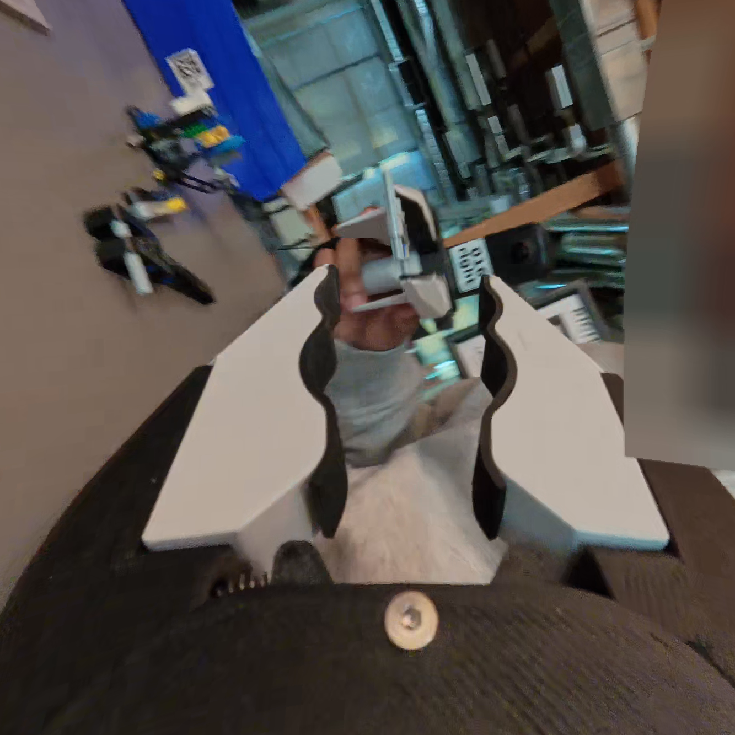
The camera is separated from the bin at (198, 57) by 482 mm.
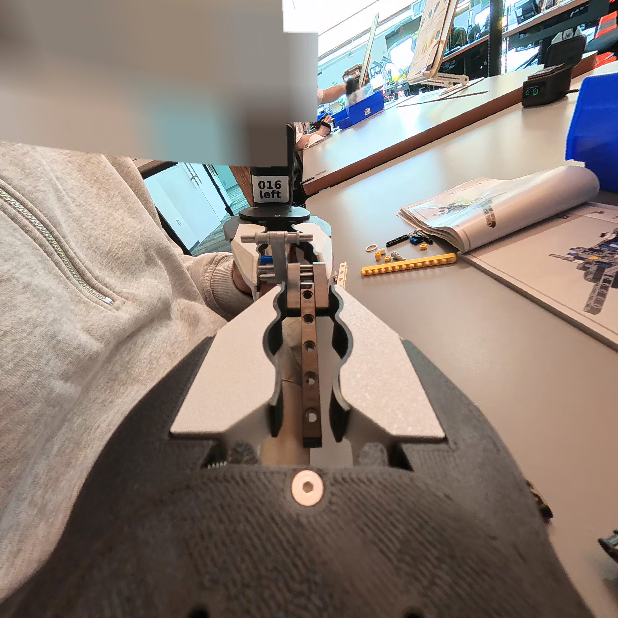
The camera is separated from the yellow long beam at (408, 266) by 291 mm.
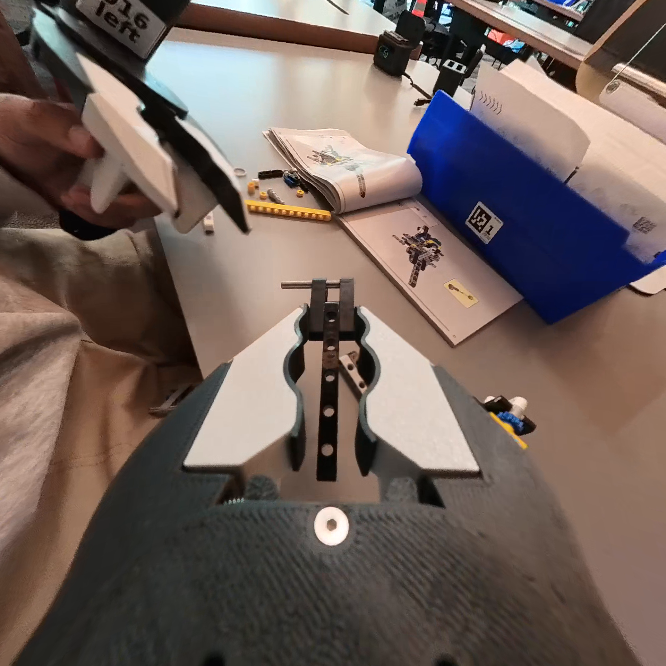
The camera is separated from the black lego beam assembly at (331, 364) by 133 mm.
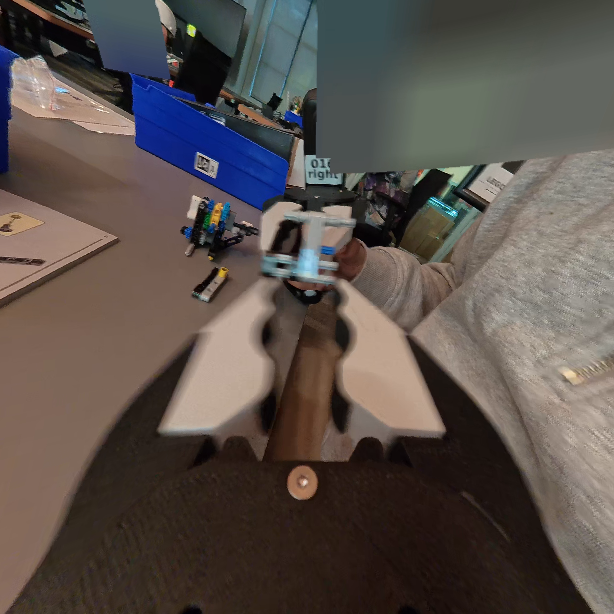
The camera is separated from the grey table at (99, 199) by 294 mm.
